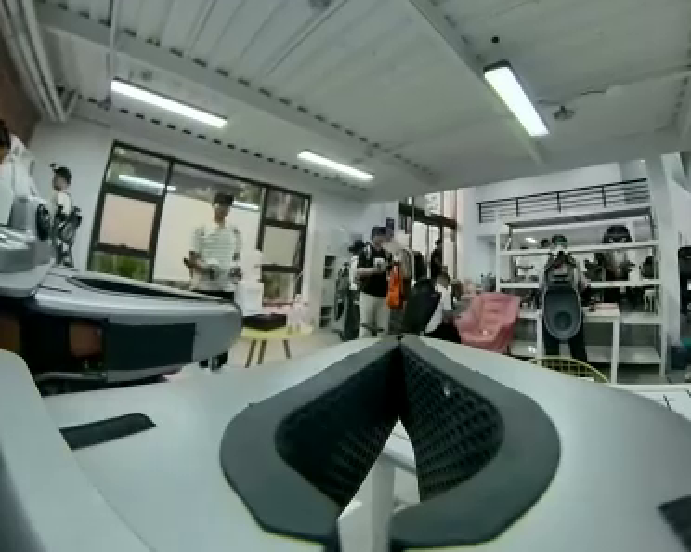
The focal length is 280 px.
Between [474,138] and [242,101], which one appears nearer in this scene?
[242,101]

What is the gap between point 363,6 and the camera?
1.289 meters

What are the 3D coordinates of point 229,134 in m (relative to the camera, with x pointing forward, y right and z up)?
(3.596, -1.731, 1.902)

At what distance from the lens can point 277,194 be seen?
16.192 feet

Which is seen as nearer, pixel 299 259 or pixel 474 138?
pixel 474 138

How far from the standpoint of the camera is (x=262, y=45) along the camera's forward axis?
5.831 feet

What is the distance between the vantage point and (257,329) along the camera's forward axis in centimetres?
183.9

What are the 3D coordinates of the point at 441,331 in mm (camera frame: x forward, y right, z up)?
(3548, 1208, -757)

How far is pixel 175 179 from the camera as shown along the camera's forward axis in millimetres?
3945

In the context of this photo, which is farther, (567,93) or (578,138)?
(578,138)

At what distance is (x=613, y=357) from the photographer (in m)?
1.837

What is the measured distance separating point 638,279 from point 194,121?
566.3 cm

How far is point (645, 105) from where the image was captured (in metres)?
1.445

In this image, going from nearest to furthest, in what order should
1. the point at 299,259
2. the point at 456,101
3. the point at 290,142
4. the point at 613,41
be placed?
1. the point at 613,41
2. the point at 456,101
3. the point at 290,142
4. the point at 299,259

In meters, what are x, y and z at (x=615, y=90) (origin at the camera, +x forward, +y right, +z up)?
(1.193, 2.056, 1.327)

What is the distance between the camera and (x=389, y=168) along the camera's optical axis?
389.7cm

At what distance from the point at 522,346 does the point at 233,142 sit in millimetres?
4964

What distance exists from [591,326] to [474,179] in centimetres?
278.4

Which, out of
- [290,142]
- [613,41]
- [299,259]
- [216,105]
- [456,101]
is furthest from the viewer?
[299,259]

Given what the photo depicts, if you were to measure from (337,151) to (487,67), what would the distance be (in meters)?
2.724

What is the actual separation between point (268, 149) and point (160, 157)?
1687 millimetres

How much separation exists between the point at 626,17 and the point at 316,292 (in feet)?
17.158

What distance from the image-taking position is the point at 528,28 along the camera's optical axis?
1.147 meters
